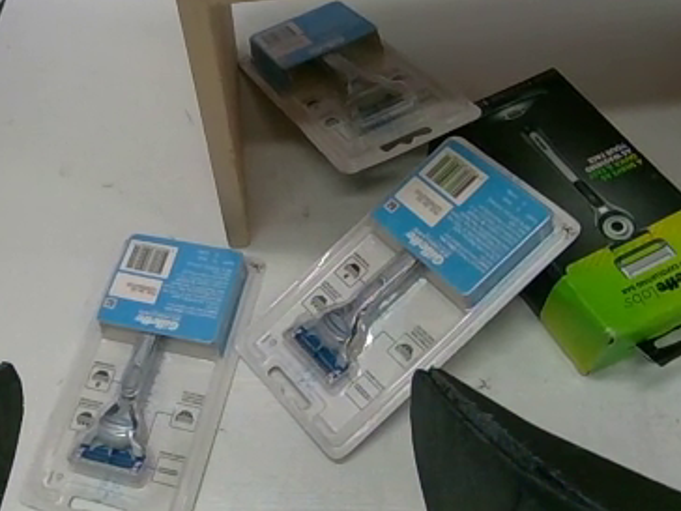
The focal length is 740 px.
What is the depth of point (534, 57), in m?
0.574
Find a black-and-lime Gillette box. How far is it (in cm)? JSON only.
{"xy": [635, 285], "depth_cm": 40.9}
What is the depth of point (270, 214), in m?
0.525
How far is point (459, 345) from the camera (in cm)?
42.2
